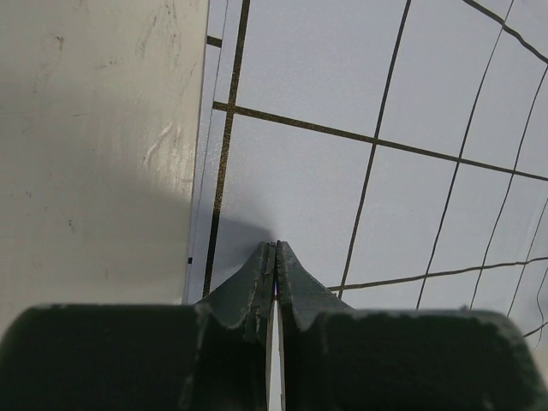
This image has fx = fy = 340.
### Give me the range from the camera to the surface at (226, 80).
It's 13.2 centimetres away.

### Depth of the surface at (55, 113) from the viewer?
Estimated at 10.0 centimetres.

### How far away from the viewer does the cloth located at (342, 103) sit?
Approximately 16.9 centimetres.

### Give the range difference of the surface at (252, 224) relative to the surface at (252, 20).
Estimated 2.6 centimetres.

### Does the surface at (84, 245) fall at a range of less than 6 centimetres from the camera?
No

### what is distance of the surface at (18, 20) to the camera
Roughly 9.0 centimetres.

